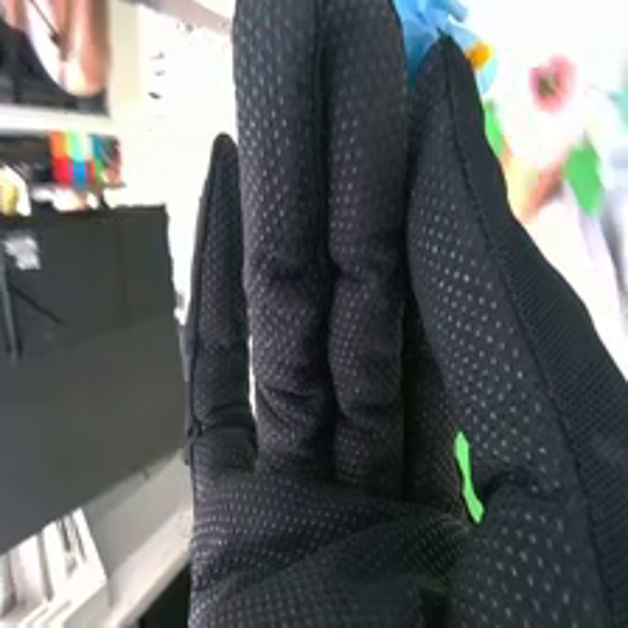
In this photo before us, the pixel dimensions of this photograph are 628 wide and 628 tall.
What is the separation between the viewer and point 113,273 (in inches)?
27.38

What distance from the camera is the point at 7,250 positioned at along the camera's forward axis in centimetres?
57.1

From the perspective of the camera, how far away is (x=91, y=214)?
66.0cm

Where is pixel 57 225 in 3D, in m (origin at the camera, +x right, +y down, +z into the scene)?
(-0.513, -0.096, 0.620)

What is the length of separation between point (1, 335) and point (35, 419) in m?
0.10

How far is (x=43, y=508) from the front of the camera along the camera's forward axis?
623 mm

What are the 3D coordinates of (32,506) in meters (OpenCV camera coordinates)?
(-0.555, 0.213, 0.613)

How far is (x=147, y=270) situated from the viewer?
29.61 inches

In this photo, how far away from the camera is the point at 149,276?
758 mm

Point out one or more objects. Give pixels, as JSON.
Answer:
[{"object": "blue flower", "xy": [433, 26]}, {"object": "pink-centred flower", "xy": [553, 85]}]

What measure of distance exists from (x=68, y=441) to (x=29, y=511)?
0.294 ft

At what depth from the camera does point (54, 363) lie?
0.62 m

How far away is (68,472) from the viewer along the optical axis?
25.51 inches

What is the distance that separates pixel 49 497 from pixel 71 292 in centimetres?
23.4

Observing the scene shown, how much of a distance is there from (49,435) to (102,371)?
0.363 feet
